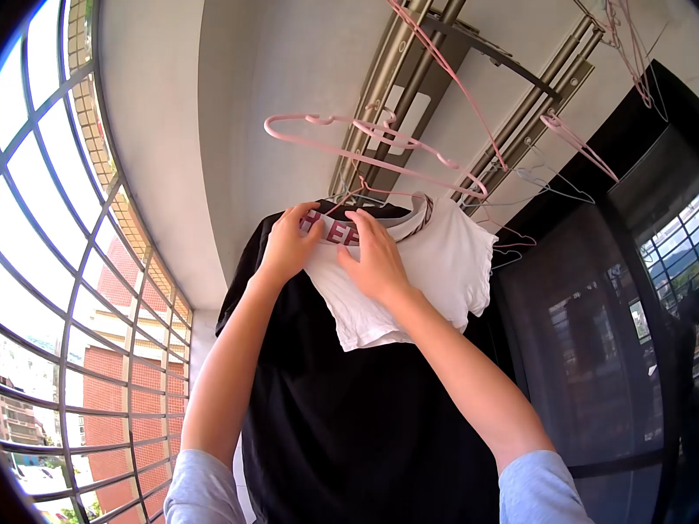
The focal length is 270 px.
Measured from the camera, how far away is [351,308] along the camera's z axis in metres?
0.395

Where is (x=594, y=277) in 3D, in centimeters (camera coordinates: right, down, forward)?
(169.8, 11.0, 129.9)

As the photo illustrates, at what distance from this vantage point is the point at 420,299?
1.138 feet

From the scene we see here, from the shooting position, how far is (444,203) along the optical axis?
1.887 feet

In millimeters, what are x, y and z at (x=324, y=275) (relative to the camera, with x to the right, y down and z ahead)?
(-40, 21, 421)

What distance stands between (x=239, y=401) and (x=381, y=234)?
12.18 inches

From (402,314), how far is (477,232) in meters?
0.305

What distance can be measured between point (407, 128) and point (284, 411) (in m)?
0.964

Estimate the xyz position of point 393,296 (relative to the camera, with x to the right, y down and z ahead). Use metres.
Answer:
(0.058, 0.045, 0.347)

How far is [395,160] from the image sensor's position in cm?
113.0

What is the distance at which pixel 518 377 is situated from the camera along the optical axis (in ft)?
3.483

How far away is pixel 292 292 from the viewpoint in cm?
44.0

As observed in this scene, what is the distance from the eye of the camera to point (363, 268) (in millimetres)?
384

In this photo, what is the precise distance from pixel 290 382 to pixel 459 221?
45.9 cm

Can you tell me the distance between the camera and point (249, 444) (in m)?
0.333

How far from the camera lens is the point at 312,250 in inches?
16.55

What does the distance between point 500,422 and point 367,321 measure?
0.230 metres

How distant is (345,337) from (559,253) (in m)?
1.393
